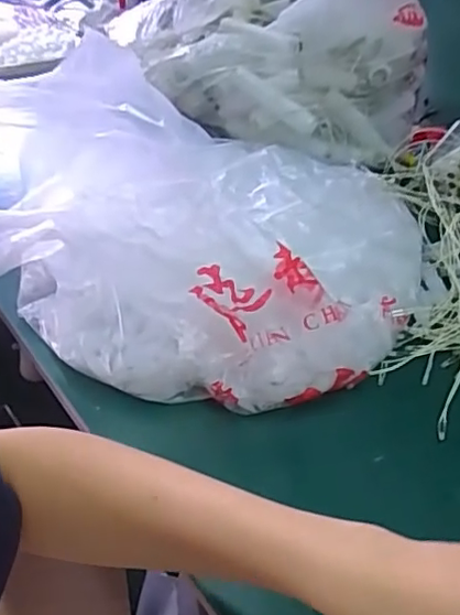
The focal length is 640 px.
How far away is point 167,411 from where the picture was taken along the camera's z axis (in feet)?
1.440

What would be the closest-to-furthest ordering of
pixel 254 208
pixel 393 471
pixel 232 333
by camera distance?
pixel 393 471 < pixel 232 333 < pixel 254 208

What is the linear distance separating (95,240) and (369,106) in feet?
1.166

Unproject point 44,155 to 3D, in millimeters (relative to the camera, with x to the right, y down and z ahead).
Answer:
(-139, -107, 504)

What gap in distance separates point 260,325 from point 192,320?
1.81 inches

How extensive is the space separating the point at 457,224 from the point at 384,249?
0.092m

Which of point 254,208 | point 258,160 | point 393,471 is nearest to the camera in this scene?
point 393,471

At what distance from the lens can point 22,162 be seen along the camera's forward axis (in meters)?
0.502

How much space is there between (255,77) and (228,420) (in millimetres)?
358

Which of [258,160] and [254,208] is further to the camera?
[258,160]

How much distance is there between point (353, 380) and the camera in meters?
0.440

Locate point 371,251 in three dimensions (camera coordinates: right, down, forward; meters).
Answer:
(0.101, -0.035, 0.488)

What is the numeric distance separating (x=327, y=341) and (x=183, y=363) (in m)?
0.096

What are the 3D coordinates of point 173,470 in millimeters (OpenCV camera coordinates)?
(-26, 75, 285)

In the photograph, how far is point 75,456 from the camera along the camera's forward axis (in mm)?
296

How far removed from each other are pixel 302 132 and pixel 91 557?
1.533ft

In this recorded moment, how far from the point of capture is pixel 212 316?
17.10 inches

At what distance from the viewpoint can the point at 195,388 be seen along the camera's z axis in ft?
1.430

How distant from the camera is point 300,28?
0.647m

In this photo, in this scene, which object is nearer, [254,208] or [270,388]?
[270,388]

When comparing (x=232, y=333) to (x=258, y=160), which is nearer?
(x=232, y=333)

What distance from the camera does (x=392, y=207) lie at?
546 mm

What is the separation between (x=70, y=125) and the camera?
484mm
